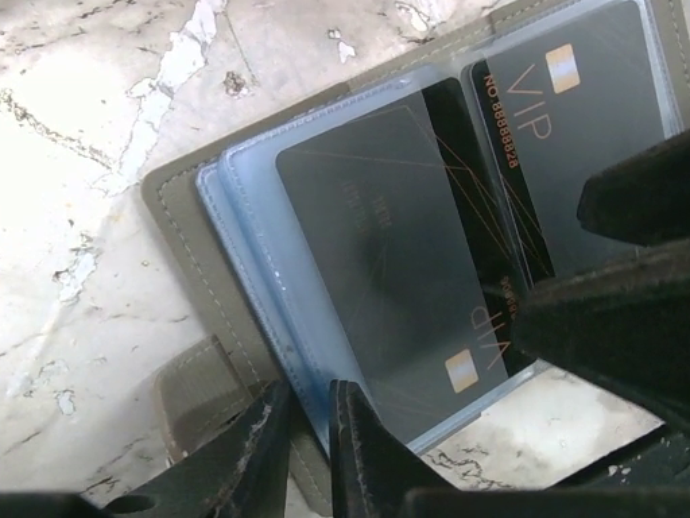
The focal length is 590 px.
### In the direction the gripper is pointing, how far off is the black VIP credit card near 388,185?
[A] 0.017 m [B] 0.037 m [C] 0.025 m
B

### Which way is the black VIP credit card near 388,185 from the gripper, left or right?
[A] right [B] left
A

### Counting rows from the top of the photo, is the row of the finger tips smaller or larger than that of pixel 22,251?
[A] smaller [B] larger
B

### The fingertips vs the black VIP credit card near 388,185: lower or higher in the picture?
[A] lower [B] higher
A

